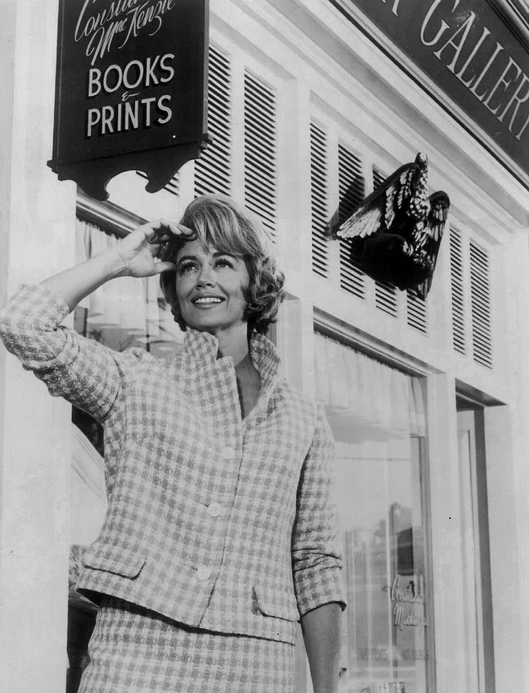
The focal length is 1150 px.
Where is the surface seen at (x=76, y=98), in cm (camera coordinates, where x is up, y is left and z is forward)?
(47, 35, 216)

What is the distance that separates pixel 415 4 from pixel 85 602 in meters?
2.24

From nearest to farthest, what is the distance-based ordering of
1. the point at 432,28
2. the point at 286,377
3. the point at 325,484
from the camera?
the point at 325,484 → the point at 286,377 → the point at 432,28

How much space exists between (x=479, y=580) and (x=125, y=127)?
252 centimetres

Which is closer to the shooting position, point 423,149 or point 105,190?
point 105,190

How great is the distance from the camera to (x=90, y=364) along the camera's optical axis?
1.71m

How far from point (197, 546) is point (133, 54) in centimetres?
94

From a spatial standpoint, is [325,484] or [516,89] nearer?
[325,484]

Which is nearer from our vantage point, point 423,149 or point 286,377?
point 286,377

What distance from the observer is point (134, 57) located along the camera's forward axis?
212 centimetres

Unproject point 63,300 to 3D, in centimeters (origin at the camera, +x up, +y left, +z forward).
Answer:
(7, 30, 168)

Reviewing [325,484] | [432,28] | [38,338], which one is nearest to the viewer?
[38,338]

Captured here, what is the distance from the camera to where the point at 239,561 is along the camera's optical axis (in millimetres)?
1764

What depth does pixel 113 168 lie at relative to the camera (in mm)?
2119

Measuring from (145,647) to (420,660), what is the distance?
219cm

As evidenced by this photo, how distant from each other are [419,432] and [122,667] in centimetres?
231

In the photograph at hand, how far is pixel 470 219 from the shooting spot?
4125mm

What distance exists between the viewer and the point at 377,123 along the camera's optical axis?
360cm

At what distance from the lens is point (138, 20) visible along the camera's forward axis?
7.01ft

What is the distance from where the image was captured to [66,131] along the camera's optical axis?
216 centimetres

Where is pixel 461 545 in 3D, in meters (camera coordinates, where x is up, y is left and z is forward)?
(-0.68, -0.68, 3.93)

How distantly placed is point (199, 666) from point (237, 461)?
32cm

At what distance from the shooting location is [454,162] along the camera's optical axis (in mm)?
3980
